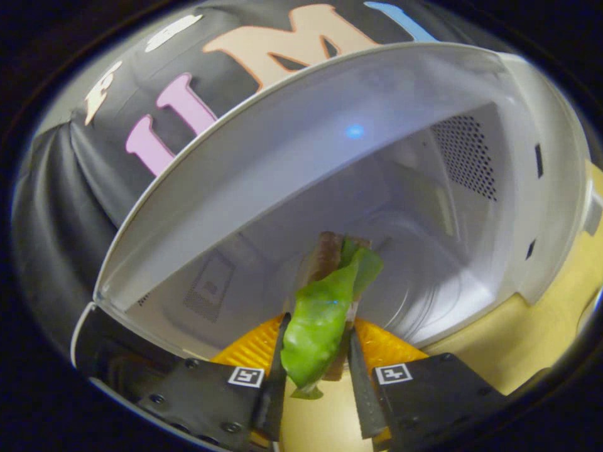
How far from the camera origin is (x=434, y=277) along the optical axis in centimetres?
17.0

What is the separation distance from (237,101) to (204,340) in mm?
467

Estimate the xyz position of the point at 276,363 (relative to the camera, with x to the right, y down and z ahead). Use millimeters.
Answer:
(-13, 70, 71)

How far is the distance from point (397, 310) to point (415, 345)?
47mm

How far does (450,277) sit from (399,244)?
89mm

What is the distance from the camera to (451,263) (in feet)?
0.55

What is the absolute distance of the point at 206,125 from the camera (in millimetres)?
360

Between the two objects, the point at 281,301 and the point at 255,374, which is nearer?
the point at 255,374

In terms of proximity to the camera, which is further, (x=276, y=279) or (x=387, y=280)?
(x=276, y=279)

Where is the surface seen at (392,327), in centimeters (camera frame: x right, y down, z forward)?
(8.5, 10.9, 15.4)

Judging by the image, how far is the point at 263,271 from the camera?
1.096ft

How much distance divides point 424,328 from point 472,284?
0.07m

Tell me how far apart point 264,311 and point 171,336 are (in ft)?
0.52

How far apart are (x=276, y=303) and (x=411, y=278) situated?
0.19m

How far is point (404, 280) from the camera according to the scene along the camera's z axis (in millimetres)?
191

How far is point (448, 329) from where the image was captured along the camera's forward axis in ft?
0.40

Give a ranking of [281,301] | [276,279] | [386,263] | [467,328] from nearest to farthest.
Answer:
[467,328] → [386,263] → [281,301] → [276,279]

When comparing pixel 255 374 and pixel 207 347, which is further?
pixel 207 347

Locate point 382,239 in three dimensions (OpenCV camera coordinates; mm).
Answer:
(112, 21, 262)

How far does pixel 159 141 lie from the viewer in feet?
1.20

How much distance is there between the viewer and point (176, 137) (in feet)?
1.21

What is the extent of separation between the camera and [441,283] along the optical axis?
0.16 meters

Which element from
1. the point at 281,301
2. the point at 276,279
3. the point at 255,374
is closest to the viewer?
the point at 255,374
